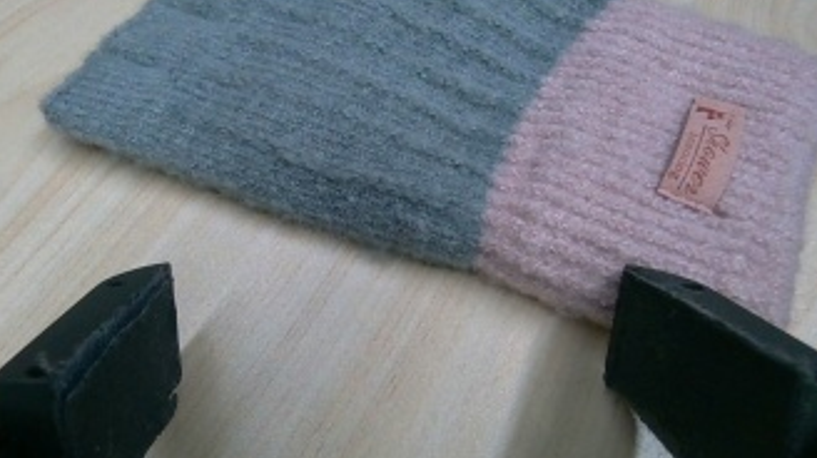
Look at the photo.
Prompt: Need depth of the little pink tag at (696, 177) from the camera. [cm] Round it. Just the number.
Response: 11

